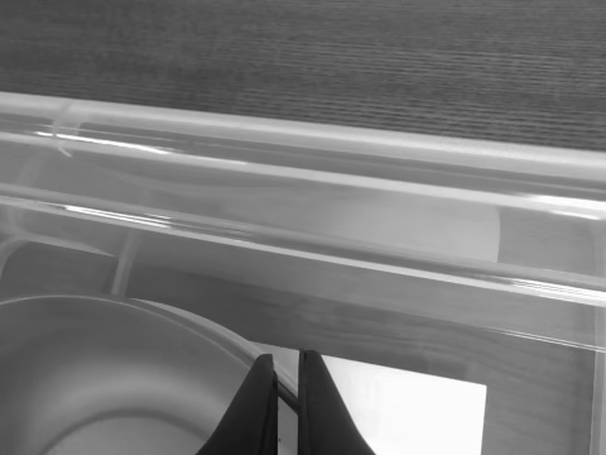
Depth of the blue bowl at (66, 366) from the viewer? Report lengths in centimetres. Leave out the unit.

14.7

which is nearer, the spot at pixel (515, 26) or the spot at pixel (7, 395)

spot at pixel (7, 395)

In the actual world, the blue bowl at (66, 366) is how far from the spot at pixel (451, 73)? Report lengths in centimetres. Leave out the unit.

21.1

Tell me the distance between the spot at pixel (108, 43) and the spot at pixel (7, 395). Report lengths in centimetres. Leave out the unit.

18.7

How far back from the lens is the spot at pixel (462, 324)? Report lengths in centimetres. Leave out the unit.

17.4

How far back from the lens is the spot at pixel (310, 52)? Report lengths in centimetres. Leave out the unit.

21.1

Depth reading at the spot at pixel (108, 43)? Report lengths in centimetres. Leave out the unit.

22.7

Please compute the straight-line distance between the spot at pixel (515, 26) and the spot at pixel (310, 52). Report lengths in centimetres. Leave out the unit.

9.9

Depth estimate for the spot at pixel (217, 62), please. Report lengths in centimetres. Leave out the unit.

21.6

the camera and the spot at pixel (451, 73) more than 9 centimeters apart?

Yes.

